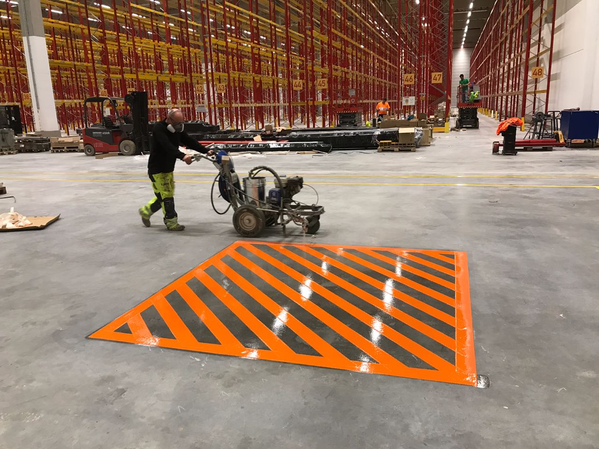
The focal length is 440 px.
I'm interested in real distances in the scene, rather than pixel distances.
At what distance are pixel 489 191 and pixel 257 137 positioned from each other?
10.9m

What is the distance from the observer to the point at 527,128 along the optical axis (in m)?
23.8

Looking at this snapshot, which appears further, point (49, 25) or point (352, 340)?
point (49, 25)

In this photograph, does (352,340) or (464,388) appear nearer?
(464,388)

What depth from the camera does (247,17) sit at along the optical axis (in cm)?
2795

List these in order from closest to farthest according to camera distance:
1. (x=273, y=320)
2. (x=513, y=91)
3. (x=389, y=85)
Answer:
(x=273, y=320)
(x=513, y=91)
(x=389, y=85)

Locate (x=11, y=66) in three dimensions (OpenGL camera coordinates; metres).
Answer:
(-17.12, 9.39, -26.02)

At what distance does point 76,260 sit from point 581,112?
15374mm

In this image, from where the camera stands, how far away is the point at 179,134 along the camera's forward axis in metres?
6.38

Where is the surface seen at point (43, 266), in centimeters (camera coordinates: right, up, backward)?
(-295, -49, -505)

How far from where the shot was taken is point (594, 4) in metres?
15.9

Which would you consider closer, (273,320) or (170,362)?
(170,362)

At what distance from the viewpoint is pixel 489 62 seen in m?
42.5

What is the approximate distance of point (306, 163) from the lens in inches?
517

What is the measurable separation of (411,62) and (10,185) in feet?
137

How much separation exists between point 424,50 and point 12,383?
964 inches

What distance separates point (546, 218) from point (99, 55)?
31.4m

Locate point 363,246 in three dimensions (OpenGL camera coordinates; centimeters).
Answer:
(79, -27, -541)

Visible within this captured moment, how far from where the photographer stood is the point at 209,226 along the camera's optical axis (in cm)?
657

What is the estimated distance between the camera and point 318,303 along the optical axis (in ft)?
12.8

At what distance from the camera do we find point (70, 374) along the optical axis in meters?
2.93

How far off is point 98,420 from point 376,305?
229cm

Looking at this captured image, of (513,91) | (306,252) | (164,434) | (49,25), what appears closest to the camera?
(164,434)
